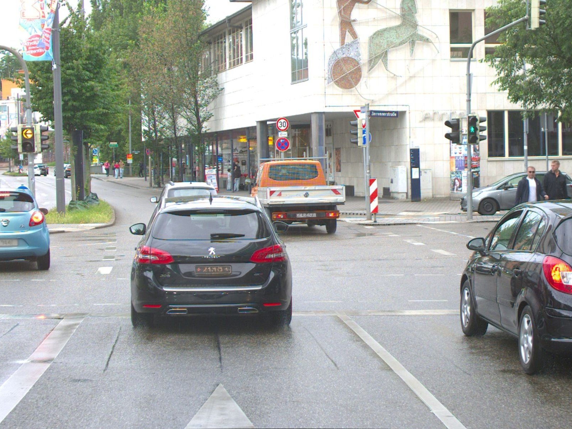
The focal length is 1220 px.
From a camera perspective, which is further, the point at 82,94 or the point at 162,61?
the point at 162,61

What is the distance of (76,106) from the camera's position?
43.0 meters

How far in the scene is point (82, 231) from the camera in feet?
115

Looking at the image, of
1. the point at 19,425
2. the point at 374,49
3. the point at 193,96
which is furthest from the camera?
the point at 193,96

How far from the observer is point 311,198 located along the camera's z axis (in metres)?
30.6

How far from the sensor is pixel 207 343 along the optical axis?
12515 millimetres

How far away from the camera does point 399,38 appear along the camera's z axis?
50.8 meters

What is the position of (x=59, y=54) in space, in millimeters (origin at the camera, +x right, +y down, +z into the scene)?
(-7475, -5223, 40318)

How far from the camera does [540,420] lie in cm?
839

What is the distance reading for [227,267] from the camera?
12.6m

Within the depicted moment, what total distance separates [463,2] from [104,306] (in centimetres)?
3815

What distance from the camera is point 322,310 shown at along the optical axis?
15.5 m

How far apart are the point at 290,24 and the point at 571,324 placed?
46425mm

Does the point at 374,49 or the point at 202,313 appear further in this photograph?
the point at 374,49

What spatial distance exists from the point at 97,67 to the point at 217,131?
105 ft

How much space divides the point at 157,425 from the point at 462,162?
139 ft

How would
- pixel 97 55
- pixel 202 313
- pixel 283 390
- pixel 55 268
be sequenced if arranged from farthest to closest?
pixel 97 55
pixel 55 268
pixel 202 313
pixel 283 390

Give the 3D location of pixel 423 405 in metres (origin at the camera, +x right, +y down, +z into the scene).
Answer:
(0.99, 1.37, 8.85)

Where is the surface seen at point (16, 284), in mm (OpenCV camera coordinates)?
(-4221, 1087, 19192)

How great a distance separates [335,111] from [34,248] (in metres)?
29.7

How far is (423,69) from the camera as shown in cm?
5111

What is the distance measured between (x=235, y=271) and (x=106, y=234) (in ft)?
69.4
